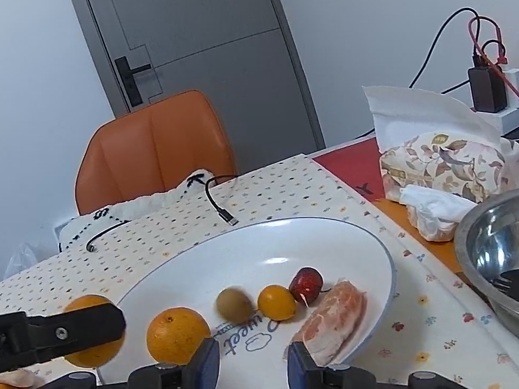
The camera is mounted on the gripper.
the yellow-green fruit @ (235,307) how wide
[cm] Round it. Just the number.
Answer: 3
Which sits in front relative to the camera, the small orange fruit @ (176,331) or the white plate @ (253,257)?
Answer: small orange fruit
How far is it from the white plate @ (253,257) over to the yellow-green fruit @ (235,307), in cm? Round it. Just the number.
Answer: 7
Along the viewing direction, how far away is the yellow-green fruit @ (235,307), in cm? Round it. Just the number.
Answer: 28
